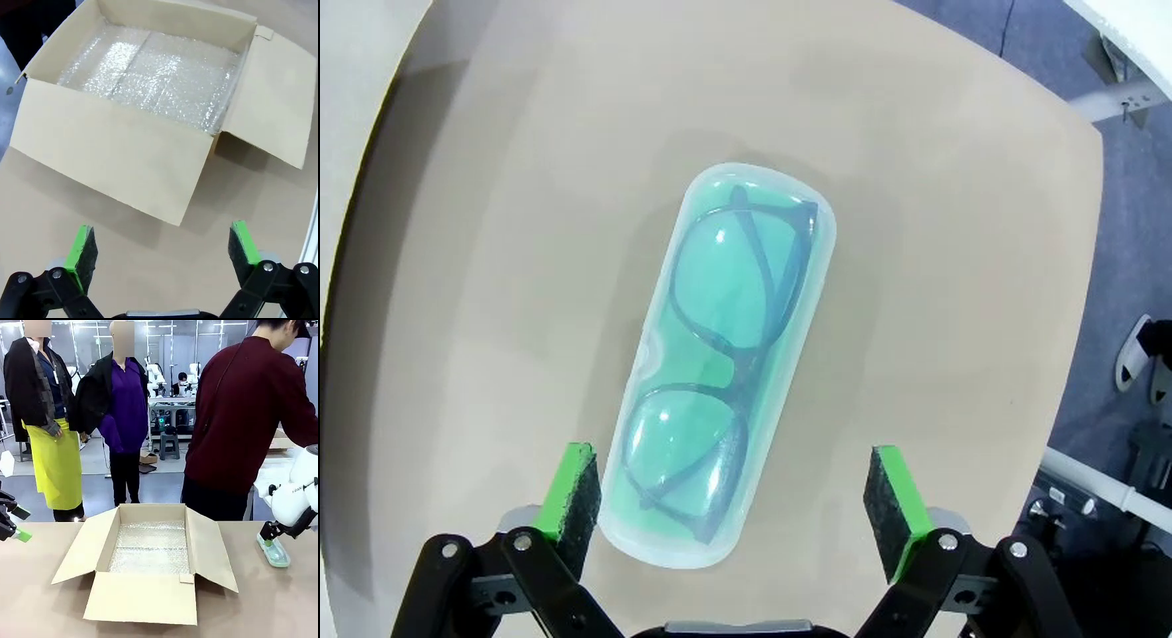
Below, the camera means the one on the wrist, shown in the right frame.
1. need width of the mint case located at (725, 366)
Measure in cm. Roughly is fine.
My estimate is 7 centimetres.
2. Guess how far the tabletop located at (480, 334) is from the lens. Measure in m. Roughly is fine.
Around 0.18 metres.
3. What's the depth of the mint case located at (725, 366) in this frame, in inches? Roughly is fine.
I'd say 7 inches.
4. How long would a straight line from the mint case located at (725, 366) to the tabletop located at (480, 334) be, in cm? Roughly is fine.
Best guess: 11 centimetres.
